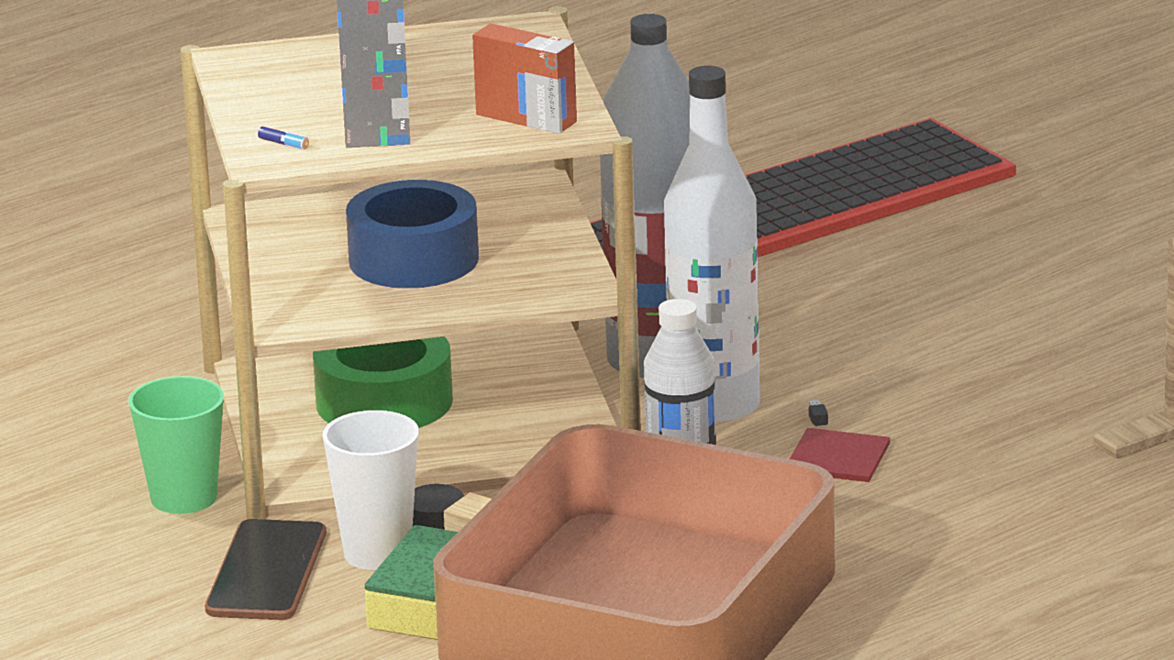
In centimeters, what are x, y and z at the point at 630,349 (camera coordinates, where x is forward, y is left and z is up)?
(411.4, -3.5, -1.6)

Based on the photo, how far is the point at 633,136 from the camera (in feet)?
13.86

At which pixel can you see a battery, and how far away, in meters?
[282, 137], 4.046 meters

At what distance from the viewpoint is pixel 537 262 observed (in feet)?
13.71

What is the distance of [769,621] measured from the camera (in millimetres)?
3892

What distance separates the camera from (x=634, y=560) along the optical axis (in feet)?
13.24

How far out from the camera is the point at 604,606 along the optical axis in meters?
3.97

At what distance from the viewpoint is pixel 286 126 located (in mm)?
4086

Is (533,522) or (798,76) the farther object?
(798,76)

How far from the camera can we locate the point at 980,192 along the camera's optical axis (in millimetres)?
4634

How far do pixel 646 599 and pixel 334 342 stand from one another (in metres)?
0.33

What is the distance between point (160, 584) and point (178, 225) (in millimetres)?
664

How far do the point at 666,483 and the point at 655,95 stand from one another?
35.1cm

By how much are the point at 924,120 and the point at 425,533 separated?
93.1cm

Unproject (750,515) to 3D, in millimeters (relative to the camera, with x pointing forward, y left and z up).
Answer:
(4046, -130, -147)

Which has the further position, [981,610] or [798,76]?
[798,76]

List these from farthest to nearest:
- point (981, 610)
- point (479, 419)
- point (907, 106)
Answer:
point (907, 106) → point (479, 419) → point (981, 610)

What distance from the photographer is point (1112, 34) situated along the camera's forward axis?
16.231ft
